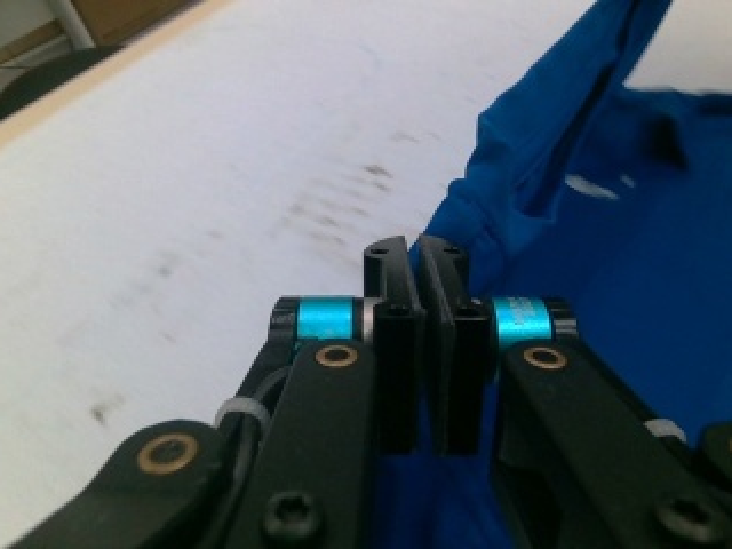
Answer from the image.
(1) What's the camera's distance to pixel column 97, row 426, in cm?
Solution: 20.5 centimetres
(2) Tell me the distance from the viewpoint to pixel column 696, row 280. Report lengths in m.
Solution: 0.209 metres
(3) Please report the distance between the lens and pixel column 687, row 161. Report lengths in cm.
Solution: 24.9 centimetres
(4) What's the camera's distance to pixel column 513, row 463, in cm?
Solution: 7.3 centimetres
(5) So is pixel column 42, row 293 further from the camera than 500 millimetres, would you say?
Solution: No
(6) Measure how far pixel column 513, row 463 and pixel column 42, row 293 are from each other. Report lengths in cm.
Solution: 26.5 centimetres
